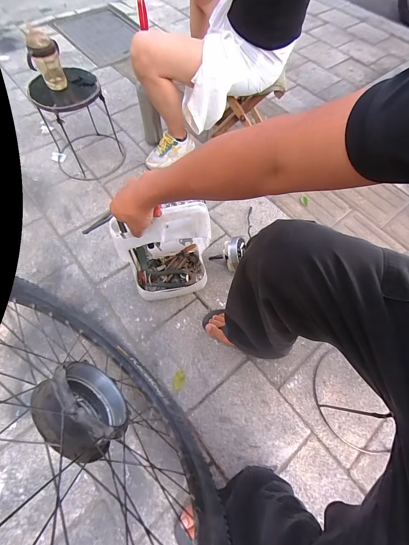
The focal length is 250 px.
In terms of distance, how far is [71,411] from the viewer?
0.342 metres

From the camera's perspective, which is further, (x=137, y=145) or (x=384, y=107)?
(x=137, y=145)

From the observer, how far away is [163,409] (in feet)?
2.086

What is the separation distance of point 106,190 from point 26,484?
94.6cm

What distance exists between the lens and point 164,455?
2.207 feet

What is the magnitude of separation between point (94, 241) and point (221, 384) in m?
0.650

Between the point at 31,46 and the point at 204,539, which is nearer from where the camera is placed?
the point at 204,539

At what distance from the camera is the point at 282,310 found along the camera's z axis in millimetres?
398

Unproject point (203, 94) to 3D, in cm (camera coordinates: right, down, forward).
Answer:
(-0.2, -57.3, 79.7)

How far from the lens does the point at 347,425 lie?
0.696 meters

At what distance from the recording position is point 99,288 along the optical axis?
2.763ft

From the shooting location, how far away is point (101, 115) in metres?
1.180

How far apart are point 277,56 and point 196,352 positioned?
0.943 meters

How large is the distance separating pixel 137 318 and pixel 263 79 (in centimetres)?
87.8

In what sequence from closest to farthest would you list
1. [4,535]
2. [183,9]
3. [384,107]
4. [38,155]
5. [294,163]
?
[384,107], [294,163], [4,535], [38,155], [183,9]

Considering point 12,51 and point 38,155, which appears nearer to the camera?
point 38,155

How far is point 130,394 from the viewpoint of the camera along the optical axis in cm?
72.1

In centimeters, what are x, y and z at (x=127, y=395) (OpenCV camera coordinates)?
(-22.1, 35.6, 71.6)

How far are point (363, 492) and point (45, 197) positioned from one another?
1.363 meters

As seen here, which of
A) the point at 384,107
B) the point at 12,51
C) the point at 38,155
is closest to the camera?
the point at 384,107

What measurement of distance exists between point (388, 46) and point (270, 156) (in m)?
1.955

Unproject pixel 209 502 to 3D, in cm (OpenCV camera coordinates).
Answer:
(1.0, 42.4, 45.7)

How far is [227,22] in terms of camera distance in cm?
81.7
